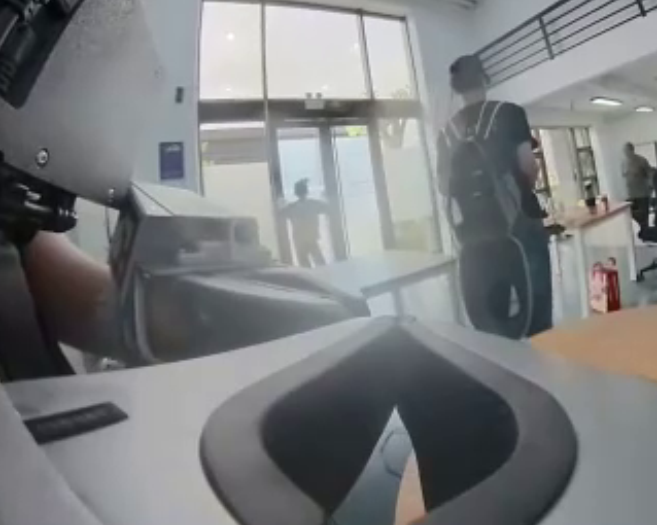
Estimate depth: the point at (390, 89). roughly 19.7 feet
The point at (400, 132) or the point at (213, 42): which one is nearer the camera? the point at (213, 42)
Q: distance between the point at (237, 66) and the point at (400, 132)? roughly 12.0 feet
The point at (571, 161) to the point at (390, 108), how far? roughly 22.1 feet
